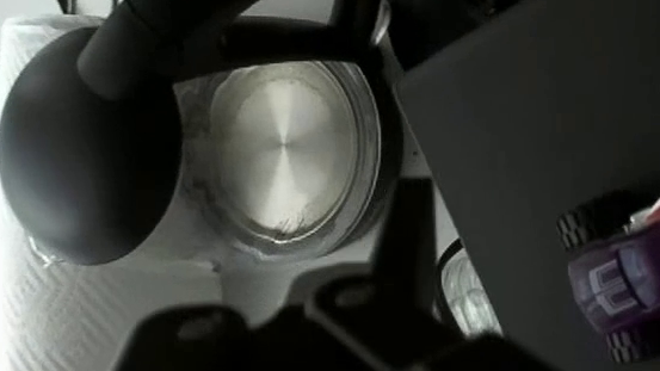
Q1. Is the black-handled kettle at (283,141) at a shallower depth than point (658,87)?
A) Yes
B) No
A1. B) No

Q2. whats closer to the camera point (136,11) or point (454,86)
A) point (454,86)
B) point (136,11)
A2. A) point (454,86)

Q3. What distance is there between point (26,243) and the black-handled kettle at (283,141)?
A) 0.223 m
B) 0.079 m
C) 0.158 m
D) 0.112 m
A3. C) 0.158 m

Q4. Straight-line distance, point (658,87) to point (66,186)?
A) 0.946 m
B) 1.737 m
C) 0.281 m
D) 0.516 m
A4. C) 0.281 m

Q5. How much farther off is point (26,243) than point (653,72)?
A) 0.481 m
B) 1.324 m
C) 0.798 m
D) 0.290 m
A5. D) 0.290 m

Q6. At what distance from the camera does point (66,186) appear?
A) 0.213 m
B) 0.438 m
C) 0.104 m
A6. B) 0.438 m

